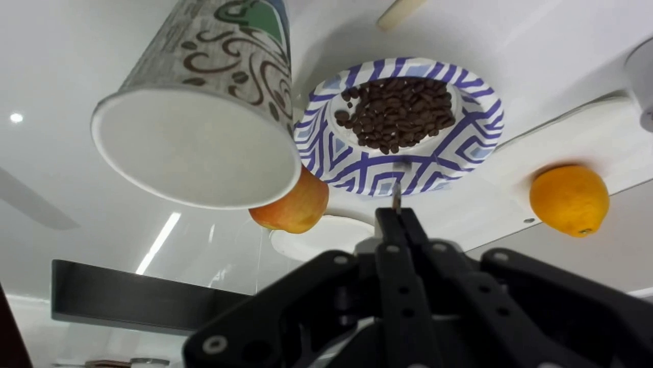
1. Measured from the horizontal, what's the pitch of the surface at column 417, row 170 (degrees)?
about 67°
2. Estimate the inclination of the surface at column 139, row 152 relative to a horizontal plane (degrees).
about 46°
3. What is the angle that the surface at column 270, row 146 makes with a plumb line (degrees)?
about 62°
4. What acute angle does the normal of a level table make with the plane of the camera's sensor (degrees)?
about 31°
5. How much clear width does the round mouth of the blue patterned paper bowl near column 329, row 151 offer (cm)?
about 13.1 cm
